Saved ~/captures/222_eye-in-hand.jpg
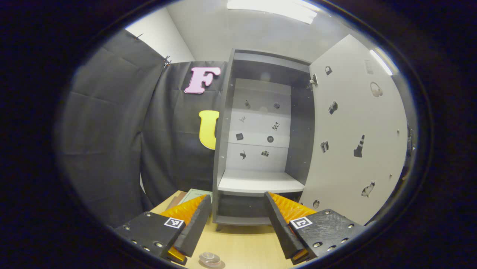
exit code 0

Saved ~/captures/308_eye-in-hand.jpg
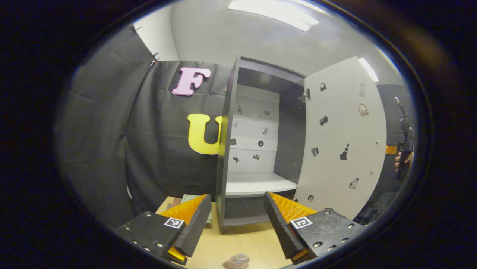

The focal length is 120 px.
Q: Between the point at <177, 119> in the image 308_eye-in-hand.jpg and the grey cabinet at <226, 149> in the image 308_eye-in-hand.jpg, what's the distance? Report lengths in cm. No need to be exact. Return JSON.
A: {"value_cm": 62}
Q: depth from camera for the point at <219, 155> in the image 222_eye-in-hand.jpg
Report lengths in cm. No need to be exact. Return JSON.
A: {"value_cm": 39}
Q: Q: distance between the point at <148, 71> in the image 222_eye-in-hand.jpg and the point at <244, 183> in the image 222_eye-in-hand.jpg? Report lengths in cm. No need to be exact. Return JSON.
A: {"value_cm": 130}
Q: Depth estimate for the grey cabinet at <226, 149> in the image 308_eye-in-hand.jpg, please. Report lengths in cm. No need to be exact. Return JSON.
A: {"value_cm": 39}
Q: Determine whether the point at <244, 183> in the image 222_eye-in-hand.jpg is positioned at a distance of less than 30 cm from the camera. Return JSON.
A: {"value": false}
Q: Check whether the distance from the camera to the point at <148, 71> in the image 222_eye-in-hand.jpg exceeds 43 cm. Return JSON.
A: {"value": true}
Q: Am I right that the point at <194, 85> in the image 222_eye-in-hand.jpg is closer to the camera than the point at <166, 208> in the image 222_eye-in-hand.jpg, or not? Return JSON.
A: {"value": false}
